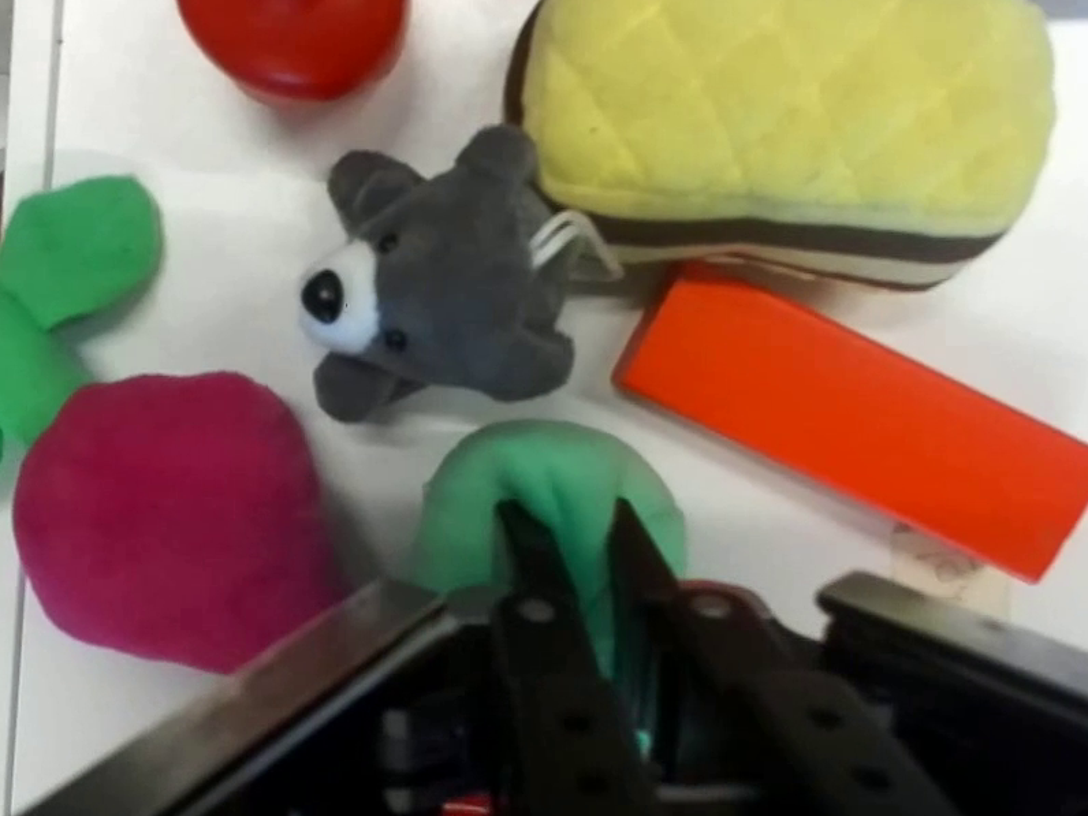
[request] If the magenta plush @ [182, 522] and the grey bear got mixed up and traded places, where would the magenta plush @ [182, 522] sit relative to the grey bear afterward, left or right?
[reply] Right.
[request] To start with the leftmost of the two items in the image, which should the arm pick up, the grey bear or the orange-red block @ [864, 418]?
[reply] The grey bear.
